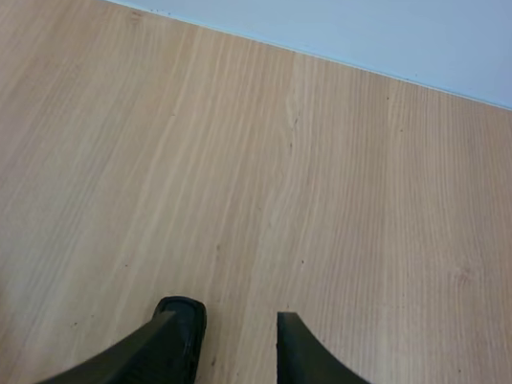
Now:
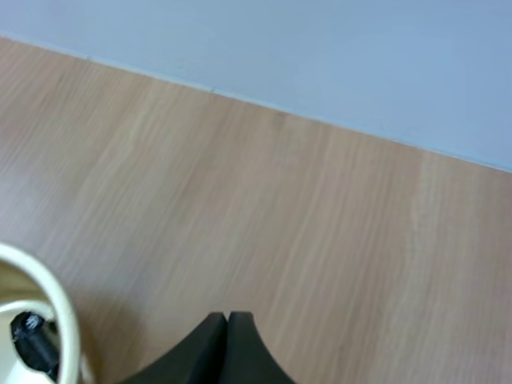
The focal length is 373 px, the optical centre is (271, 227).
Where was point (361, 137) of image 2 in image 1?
[229, 38]
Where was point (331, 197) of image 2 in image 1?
[200, 96]
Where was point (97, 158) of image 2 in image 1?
out of view
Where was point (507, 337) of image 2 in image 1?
[386, 219]
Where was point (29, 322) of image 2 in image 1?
out of view
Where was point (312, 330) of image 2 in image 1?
[185, 232]
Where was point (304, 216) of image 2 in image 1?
[170, 116]
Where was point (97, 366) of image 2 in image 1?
out of view
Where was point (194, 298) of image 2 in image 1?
[33, 209]
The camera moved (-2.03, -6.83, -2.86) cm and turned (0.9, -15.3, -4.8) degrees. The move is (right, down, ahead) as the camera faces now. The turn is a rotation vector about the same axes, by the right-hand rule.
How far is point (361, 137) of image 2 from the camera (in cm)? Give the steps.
Same point in image 1: (229, 38)
Lens distortion: small
Without the rotation = (229, 38) rotated by (-0.9, 15.3, 4.8) degrees = (345, 45)
Shift in y = 45 - 137 = -92 px
Pixels from centre = 45 - 227 = -182 px
Depth = (focal length * move down - pixels from centre * move ahead) / shift = (373 * (-6.83) - (-182) * (-2.86)) / (-92) = (-2547.59 - 520.52) / (-92) = -3068.11 / (-92) = 33.3 cm
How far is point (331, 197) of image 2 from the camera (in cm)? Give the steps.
Same point in image 1: (200, 96)
Lens distortion: small
Without the rotation = (200, 96) rotated by (-0.9, 15.3, 4.8) degrees = (311, 103)
Shift in y = 103 - 197 = -94 px
Pixels from centre = 103 - 227 = -124 px
Depth = (focal length * move down - pixels from centre * move ahead) / shift = (373 * (-6.83) - (-124) * (-2.86)) / (-94) = (-2547.59 - 354.64) / (-94) = -2902.23 / (-94) = 30.9 cm
